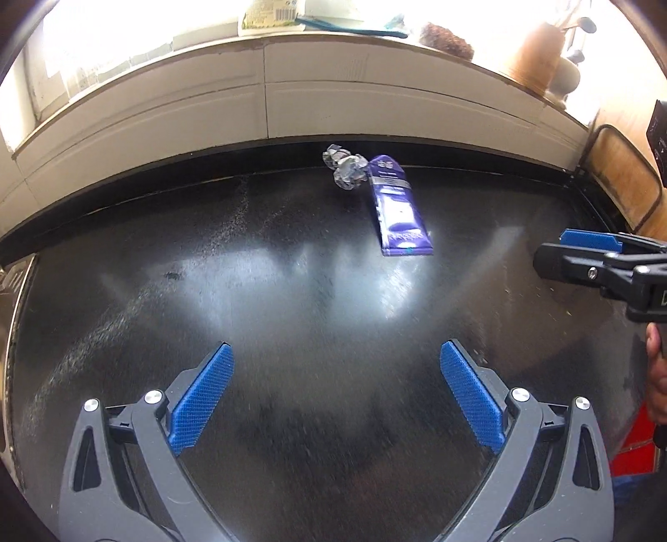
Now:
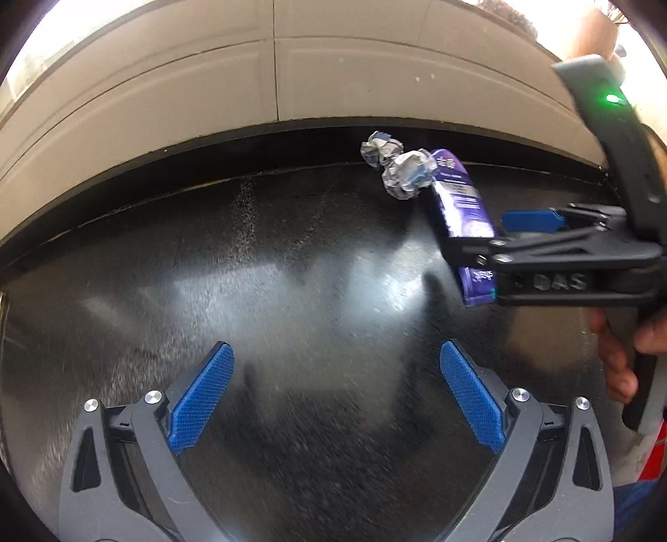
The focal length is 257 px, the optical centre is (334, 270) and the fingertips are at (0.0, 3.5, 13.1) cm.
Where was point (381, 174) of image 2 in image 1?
[334, 173]
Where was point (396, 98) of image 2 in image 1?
[352, 120]
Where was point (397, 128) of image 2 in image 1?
[351, 141]
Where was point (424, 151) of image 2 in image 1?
[359, 155]
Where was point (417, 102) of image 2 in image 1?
[371, 122]
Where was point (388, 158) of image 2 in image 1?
[337, 162]
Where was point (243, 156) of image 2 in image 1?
[241, 162]
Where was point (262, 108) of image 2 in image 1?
[256, 129]
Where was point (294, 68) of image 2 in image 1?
[278, 102]
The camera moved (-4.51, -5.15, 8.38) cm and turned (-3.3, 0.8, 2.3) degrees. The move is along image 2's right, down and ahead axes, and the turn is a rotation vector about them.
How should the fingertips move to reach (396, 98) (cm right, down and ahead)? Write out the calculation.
Same point in image 1: (352, 120)
Lens distortion: too large to triangulate
Depth ≈ 18.3 cm
Right of the camera ≈ 5.4 cm
Down from the camera ≈ -15.1 cm
From the fingertips = (right, down, depth) - fingertips = (5.4, -15.1, 18.3) - (0.0, 3.5, 13.1) = (5.4, -18.6, 5.2) cm
Would the fingertips close on that exact spot? no
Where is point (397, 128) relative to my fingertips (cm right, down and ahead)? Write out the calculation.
Same point in image 1: (351, 141)
Lens distortion: too large to triangulate
Depth ≈ 19.6 cm
Right of the camera ≈ 5.5 cm
Down from the camera ≈ -12.5 cm
From the fingertips = (right, down, depth) - fingertips = (5.5, -12.5, 19.6) - (0.0, 3.5, 13.1) = (5.5, -16.0, 6.5) cm
Would the fingertips close on that exact spot? no
